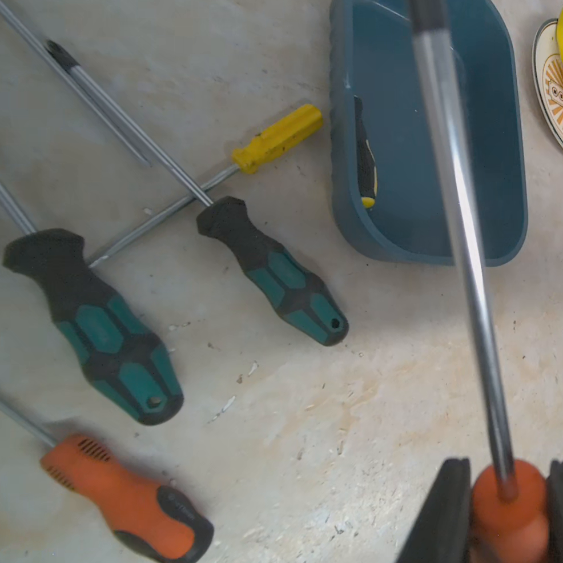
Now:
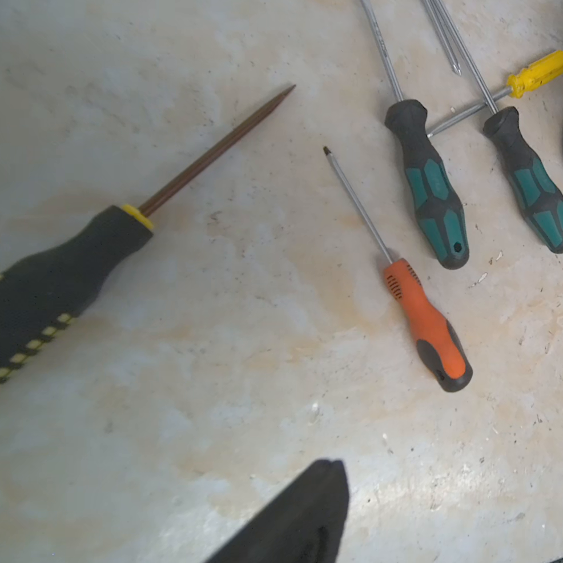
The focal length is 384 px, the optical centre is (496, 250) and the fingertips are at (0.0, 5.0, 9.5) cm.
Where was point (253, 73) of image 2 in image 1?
out of view
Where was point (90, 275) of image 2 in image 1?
out of view
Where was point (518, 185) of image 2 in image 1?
[257, 285]
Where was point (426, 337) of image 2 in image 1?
[123, 525]
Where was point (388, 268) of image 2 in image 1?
[47, 455]
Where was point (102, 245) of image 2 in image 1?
out of view
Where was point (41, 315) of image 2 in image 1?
out of view
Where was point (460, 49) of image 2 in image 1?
[138, 136]
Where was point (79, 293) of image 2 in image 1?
out of view
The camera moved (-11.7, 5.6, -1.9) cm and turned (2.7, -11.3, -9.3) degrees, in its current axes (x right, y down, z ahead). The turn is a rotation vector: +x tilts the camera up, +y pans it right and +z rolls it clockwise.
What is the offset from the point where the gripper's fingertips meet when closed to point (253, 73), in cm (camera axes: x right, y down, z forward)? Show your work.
In image 1: out of view, so can't triangulate
Depth ≈ 20.7 cm
Right of the camera ≈ -13.2 cm
Down from the camera ≈ -9.0 cm
From the fingertips = (right, down, depth) − fingertips = (-13.2, -9.0, 20.7) − (0.0, 5.0, 9.5) = (-13.2, -14.0, 11.2) cm
Is that point where the fingertips would close? no
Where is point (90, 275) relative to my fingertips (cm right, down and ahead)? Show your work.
In image 1: out of view, so can't triangulate
Depth ≈ 15.4 cm
Right of the camera ≈ -16.4 cm
Down from the camera ≈ 0.9 cm
From the fingertips = (right, down, depth) − fingertips = (-16.4, 0.9, 15.4) − (0.0, 5.0, 9.5) = (-16.4, -4.1, 5.9) cm
Is that point where the fingertips would close? no
